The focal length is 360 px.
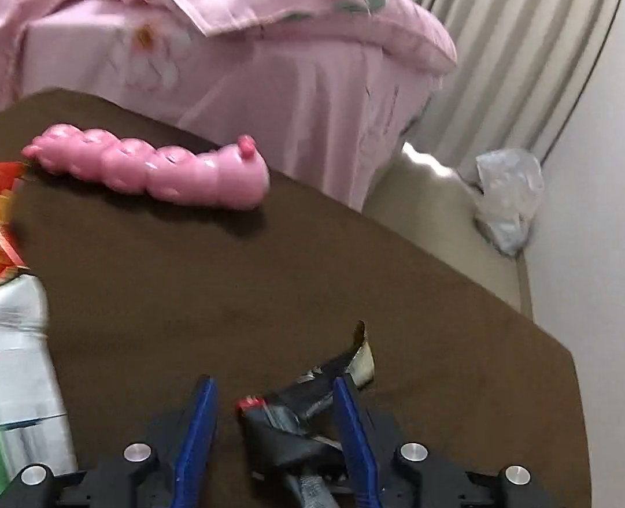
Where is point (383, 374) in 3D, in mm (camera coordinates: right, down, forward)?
(34, 56, 159)

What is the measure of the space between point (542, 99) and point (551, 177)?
445 millimetres

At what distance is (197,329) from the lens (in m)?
0.14

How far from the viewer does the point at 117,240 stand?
0.15 m

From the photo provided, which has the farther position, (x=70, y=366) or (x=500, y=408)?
(x=500, y=408)

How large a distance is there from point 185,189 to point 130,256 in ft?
0.15

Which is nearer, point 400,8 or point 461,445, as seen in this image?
point 461,445

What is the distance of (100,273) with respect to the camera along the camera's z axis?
0.14 m

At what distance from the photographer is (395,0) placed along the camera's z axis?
0.982ft

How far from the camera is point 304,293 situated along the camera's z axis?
17.4 cm

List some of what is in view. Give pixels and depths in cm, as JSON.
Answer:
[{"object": "crumpled dark foil wrapper", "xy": [303, 427], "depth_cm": 10.3}]

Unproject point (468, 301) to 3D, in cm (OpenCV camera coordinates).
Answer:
(10.8, 3.0, 22.9)

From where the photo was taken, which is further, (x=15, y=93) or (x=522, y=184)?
(x=522, y=184)

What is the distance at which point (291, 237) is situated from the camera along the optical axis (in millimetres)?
200

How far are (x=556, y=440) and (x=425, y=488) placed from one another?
0.646ft

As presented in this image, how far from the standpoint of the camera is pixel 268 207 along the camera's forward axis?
0.21 m

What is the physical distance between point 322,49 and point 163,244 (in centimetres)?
22.2

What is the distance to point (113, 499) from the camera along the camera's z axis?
2.05 inches
